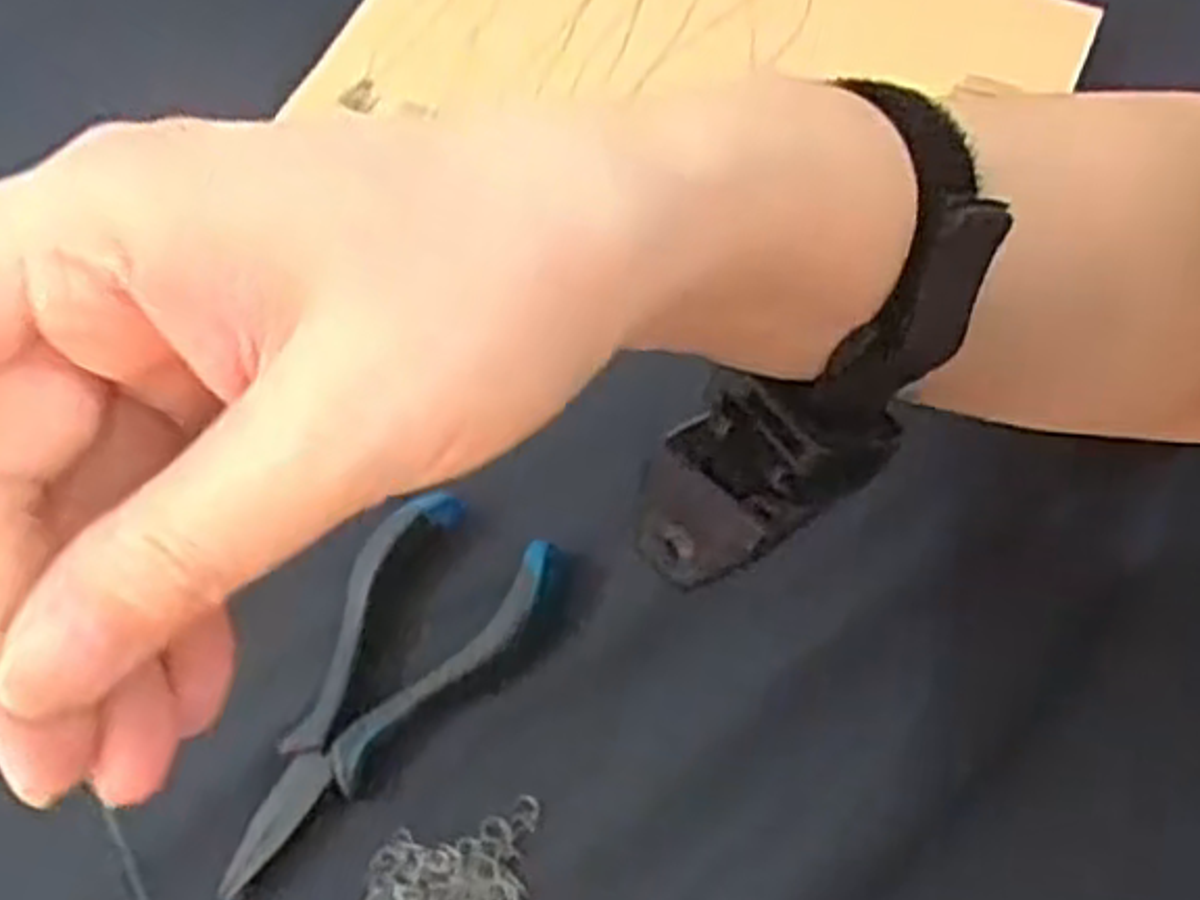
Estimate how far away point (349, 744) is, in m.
0.343
